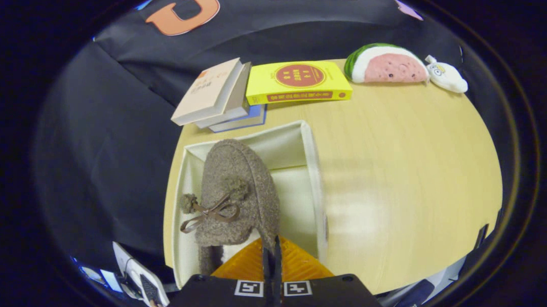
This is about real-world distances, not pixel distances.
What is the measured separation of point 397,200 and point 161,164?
1.021 meters

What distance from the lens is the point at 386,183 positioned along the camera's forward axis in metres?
0.249

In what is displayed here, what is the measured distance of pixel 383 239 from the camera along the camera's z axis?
7.72 inches

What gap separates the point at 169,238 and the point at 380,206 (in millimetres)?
529

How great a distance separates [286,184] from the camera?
0.298 metres

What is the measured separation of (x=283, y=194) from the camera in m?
0.289

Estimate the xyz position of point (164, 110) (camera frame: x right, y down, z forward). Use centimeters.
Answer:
(-61.5, -29.6, 74.6)

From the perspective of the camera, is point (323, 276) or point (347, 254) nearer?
point (323, 276)

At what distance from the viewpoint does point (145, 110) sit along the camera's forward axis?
2.092 ft

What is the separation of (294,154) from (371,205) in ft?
0.580

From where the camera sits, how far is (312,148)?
16.3cm

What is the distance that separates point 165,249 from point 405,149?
2.284ft

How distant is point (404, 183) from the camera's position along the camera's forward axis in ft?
0.770

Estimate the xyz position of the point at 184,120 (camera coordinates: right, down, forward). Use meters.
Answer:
(-0.247, -0.111, 0.396)

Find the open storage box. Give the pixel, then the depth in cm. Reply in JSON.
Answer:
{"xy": [315, 184], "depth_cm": 14.5}

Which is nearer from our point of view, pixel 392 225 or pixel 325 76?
pixel 392 225

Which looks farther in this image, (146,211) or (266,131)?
(146,211)

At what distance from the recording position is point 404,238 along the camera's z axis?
0.585 ft
